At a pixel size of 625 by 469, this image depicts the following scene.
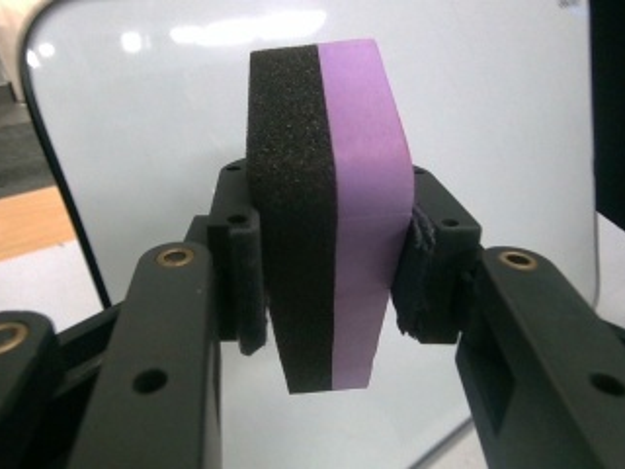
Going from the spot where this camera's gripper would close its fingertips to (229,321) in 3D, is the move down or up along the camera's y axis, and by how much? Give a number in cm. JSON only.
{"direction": "down", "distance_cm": 2.3}

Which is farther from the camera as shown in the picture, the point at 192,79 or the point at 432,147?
the point at 432,147

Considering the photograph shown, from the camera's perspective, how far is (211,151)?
181 mm

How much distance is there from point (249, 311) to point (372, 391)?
0.190 meters

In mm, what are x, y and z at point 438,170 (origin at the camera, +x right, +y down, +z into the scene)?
(77, -39, 265)

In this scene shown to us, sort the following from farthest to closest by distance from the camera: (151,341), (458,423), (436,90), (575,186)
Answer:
(575,186)
(458,423)
(436,90)
(151,341)

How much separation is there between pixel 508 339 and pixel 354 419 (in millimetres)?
203

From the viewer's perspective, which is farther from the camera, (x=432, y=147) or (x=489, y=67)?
(x=489, y=67)

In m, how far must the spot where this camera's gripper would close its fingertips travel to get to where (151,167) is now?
0.092

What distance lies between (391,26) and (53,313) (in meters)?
0.318

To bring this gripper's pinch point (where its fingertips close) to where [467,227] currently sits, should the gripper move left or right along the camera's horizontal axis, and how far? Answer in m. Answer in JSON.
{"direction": "right", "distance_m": 0.030}

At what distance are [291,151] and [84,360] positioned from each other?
55 mm

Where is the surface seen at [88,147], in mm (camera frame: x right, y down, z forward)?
(-84, -33, 155)

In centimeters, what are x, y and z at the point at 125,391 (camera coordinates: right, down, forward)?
(-2.3, 1.9, 5.0)

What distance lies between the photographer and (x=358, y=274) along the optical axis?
10.2cm

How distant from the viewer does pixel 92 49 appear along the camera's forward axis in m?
0.152

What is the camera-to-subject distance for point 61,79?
14.8 centimetres

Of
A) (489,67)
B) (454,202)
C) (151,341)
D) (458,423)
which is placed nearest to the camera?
(151,341)

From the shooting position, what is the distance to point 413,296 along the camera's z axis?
0.095m

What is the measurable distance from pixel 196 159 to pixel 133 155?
2.5cm

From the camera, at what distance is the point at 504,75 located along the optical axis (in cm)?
29.0

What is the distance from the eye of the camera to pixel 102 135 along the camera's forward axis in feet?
0.515

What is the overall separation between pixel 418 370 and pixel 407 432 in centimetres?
4.1

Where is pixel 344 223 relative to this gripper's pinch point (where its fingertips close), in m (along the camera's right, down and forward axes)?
(0.007, 0.002, -0.017)

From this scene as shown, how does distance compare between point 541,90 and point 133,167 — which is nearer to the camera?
point 133,167

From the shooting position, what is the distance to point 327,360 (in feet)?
0.443

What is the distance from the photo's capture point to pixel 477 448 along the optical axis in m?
0.328
